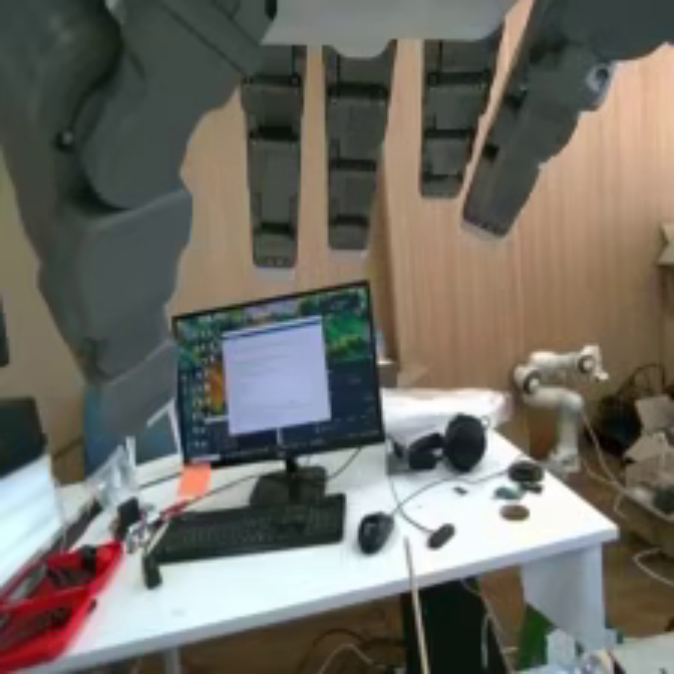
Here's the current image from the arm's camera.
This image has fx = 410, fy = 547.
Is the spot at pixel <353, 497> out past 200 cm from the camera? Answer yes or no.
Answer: no
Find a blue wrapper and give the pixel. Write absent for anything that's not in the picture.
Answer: absent
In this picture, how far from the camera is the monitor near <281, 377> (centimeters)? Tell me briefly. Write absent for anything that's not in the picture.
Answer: 109.3 cm, roughly.
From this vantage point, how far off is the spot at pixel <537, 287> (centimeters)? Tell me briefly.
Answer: Roughly 276.2 cm.
